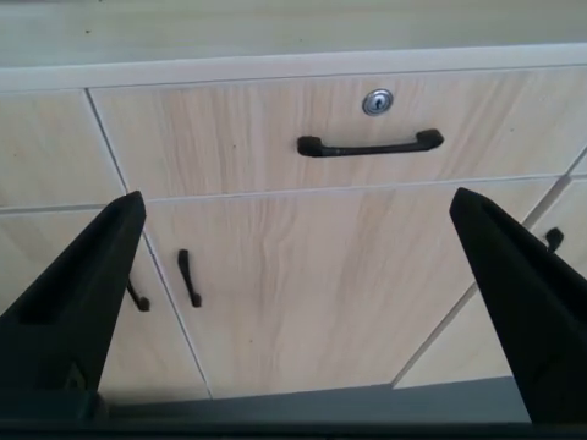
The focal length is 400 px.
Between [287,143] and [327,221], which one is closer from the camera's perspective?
[287,143]

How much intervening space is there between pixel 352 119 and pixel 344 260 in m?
0.234

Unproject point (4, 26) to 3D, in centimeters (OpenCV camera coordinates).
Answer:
(-24.4, -16.4, 32.3)

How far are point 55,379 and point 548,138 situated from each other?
45.9cm

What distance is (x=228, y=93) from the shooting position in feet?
1.051

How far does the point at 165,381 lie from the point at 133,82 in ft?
2.453

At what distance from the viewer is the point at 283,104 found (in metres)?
0.338

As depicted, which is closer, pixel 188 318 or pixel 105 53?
pixel 105 53

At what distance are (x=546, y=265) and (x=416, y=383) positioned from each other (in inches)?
41.24

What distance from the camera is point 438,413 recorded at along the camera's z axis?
99.7 cm

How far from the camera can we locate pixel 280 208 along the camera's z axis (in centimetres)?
45.0

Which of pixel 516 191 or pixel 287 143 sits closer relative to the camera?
pixel 287 143

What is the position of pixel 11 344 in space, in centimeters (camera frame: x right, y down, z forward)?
(-4.9, 2.2, 6.7)

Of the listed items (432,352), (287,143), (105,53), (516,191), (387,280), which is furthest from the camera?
(432,352)

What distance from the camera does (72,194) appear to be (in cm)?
38.5

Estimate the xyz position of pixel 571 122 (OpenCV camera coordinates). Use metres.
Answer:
(0.262, -0.092, 0.394)

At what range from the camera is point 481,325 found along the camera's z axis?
76.4cm

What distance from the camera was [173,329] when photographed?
25.83 inches

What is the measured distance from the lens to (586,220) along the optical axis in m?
0.524

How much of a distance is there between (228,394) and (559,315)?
101.7 centimetres

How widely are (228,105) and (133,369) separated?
25.76 inches

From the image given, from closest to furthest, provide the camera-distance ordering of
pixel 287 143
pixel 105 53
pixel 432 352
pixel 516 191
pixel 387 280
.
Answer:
pixel 105 53 < pixel 287 143 < pixel 516 191 < pixel 387 280 < pixel 432 352

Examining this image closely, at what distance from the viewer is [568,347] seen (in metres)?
0.078
